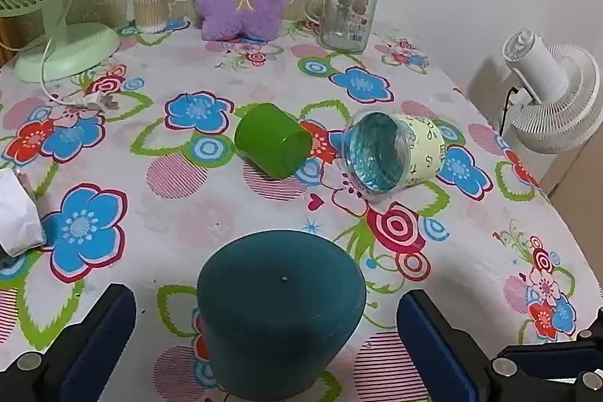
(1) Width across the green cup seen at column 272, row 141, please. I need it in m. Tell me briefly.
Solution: About 0.066 meters.
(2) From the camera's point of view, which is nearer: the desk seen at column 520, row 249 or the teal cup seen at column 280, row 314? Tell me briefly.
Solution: The nearer one is the teal cup.
